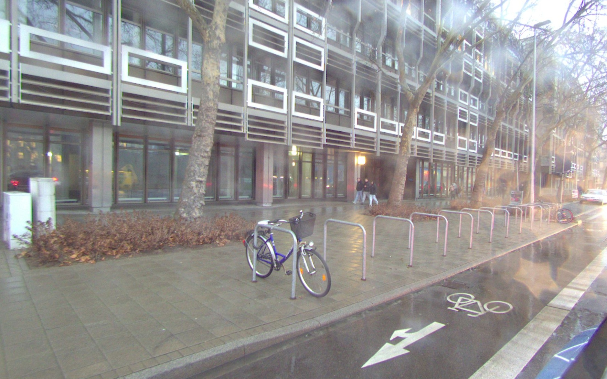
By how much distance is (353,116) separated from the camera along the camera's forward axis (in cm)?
1940

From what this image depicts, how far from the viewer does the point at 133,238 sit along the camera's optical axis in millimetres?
6459

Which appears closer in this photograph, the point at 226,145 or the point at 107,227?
the point at 107,227

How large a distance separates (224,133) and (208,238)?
26.9 feet

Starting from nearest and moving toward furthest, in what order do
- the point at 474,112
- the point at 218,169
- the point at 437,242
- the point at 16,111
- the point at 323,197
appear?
the point at 437,242 → the point at 16,111 → the point at 218,169 → the point at 323,197 → the point at 474,112

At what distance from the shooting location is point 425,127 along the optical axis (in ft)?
92.7

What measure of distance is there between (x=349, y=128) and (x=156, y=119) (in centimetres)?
1083

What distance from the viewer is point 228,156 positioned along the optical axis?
61.0ft

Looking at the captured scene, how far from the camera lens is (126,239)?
627cm

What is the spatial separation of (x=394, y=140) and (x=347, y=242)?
1640cm

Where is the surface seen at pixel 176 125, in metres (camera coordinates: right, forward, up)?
(-4.97, 13.21, 2.41)

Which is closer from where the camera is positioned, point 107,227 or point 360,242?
point 107,227

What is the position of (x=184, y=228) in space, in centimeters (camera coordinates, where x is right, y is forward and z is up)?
(-266, 754, -83)

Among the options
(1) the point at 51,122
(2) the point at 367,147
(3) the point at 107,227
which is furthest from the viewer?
(2) the point at 367,147

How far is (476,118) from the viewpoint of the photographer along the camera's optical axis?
1280 inches

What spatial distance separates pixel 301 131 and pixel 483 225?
28.7ft

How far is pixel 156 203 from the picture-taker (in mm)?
15108

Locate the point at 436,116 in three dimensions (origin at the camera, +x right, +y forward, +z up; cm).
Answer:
(1014, 2652, 540)

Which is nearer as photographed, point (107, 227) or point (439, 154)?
point (107, 227)

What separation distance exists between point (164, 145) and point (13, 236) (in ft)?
43.6

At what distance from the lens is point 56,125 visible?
12967mm

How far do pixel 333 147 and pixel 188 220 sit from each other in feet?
43.1

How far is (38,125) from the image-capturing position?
1254 centimetres
